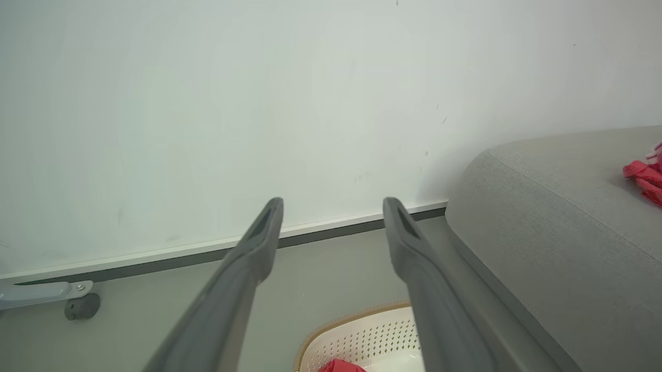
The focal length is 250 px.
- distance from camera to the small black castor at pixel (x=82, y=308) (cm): 49
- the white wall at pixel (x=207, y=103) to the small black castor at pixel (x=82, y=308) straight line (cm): 50
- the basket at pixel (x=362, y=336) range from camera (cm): 45
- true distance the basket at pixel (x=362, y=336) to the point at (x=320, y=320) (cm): 14
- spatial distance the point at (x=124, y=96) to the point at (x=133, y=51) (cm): 8
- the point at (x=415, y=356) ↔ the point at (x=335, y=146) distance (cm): 47
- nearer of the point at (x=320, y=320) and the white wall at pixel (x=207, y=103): white wall at pixel (x=207, y=103)
